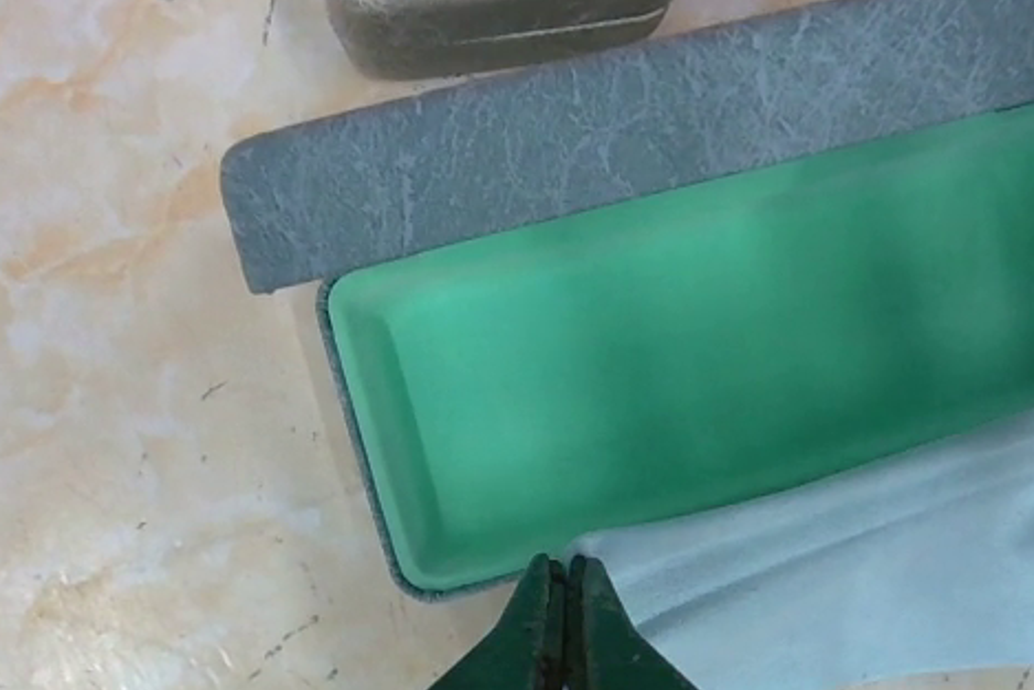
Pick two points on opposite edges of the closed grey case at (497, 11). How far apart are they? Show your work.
Physical span ≈ 6.2 cm
Edges: (327, 11), (664, 11)
Span in pixels = 664 - 327 = 337 px
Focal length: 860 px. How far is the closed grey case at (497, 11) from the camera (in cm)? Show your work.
Depth = focal length × physical span / span in pixels = 860 × 6.2 / 337 = 15.8 cm
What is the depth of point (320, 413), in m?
0.177
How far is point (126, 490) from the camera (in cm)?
17.3
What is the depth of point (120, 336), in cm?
17.1
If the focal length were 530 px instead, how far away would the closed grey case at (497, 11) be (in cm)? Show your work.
Depth = focal length × physical span / span in pixels = 530 × 6.2 / 337 = 9.8 cm
